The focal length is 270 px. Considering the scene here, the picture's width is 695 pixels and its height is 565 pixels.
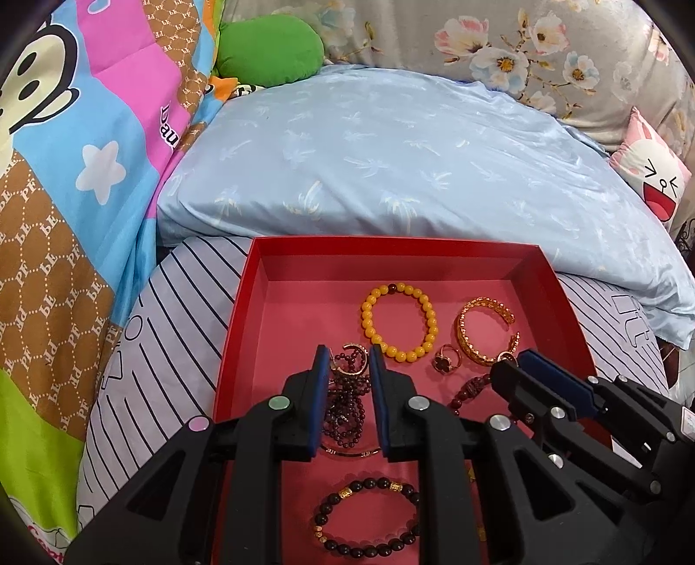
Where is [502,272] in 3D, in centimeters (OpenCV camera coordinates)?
(14.2, -0.9, 21.6)

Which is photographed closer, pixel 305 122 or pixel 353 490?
pixel 353 490

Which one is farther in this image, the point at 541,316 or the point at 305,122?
the point at 305,122

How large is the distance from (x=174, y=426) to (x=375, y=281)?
193 mm

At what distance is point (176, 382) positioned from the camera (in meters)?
0.159

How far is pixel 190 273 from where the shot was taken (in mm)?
221

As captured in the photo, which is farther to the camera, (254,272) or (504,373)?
(254,272)

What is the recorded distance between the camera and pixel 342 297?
208 millimetres

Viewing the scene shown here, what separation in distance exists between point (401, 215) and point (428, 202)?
35mm

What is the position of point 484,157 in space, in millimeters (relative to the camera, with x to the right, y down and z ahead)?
(202, -184, 322)

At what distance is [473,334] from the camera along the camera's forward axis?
191 millimetres

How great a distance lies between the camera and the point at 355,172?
0.848 feet

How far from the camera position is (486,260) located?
20.3cm

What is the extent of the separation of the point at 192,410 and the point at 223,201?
19.1 cm

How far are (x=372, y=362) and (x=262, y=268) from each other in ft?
0.417

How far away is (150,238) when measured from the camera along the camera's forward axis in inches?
9.20

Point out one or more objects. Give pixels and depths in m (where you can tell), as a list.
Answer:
- round yellow bead bracelet (398,321)
- shallow red cardboard tray (243,321): 0.157 m
- tangled dark garnet bead strand (345,406)

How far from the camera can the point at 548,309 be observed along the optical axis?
17.5 centimetres
